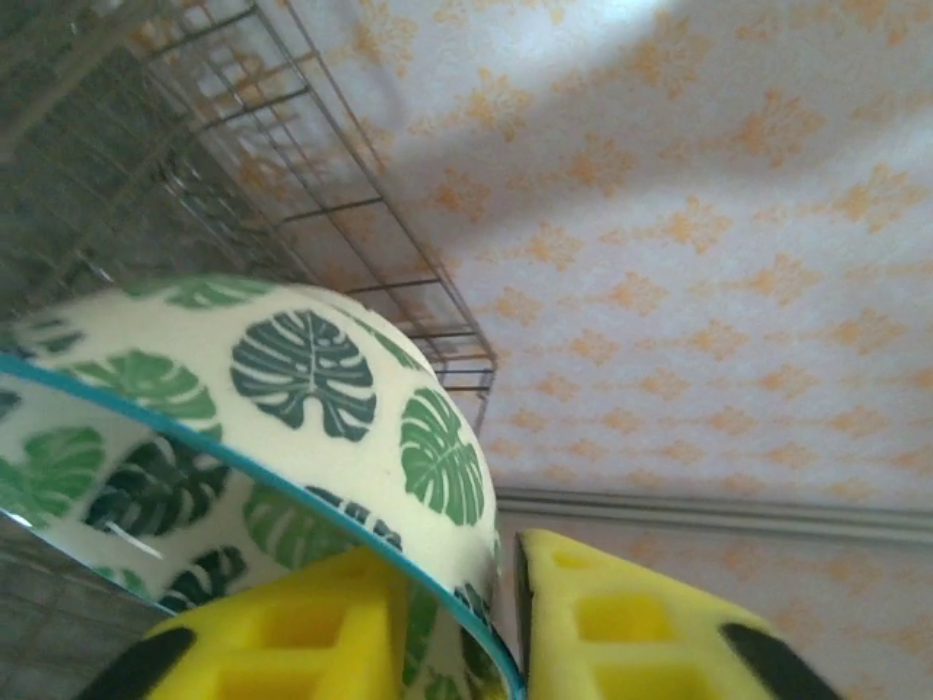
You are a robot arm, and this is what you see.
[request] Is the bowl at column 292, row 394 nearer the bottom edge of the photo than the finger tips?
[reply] no
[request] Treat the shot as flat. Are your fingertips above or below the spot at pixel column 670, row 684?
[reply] above
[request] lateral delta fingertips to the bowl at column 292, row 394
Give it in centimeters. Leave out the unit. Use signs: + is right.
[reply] -2.2
